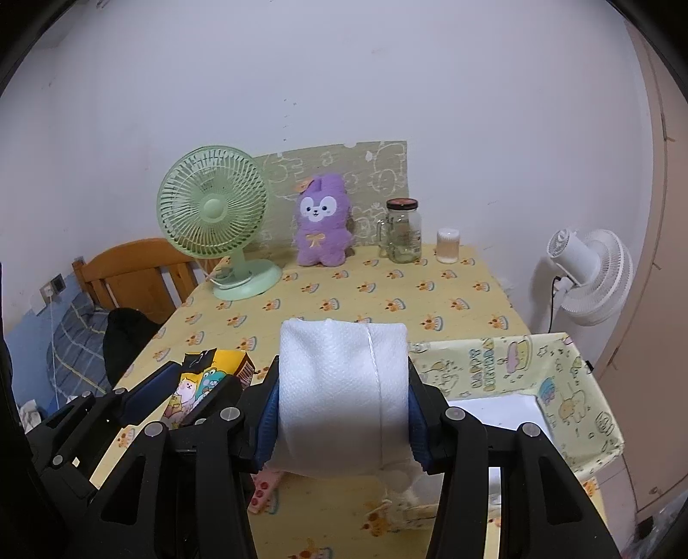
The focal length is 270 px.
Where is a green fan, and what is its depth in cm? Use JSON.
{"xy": [213, 195], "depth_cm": 38.6}
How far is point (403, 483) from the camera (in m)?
0.094
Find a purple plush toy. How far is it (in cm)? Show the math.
Pixel: (323, 237)
Opposite edges: (297, 220), (346, 220)
Size in pixels = 346 − 297 = 49 px
Physical size ≈ 11.5 cm
Distance from the camera = focal length × physical size ÷ size in pixels = 270 × 11.5 ÷ 49 = 63.4 cm
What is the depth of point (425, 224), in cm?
65.5
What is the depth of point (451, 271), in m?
0.539
